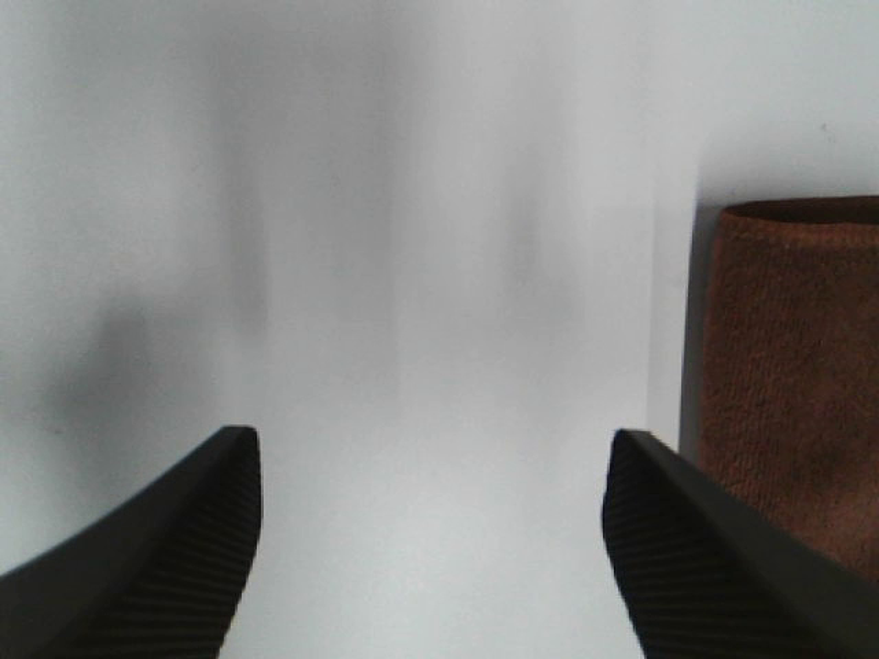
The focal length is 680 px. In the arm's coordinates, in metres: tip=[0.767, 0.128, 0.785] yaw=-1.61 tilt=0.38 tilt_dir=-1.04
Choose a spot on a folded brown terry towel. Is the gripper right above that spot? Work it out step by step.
Folded brown terry towel: at (789, 371)
Where the gripper would land: (362, 388)
Gap right in the image: about 0.123 m
Gap up in the image: about -0.001 m
Image right, in the arm's axes = (cos(yaw), sin(yaw)) = (cos(-1.61), sin(-1.61)) = (-0.039, -0.999)
Image up, in the arm's axes = (-sin(yaw), cos(yaw)) = (0.999, -0.039)
Move = gap right * image right + gap up * image up = 0.123 * (-0.039, -0.999) + (-0.001) * (0.999, -0.039) = (-0.006, -0.123) m
Goal = tip + move = (0.767, 0.128) + (-0.006, -0.123) = (0.761, 0.005) m
Length of the move = sqrt((-0.006)^2 + (-0.123)^2) = 0.123 m
Lined up (within 0.02 m)? 0.123 >= 0.02, so no
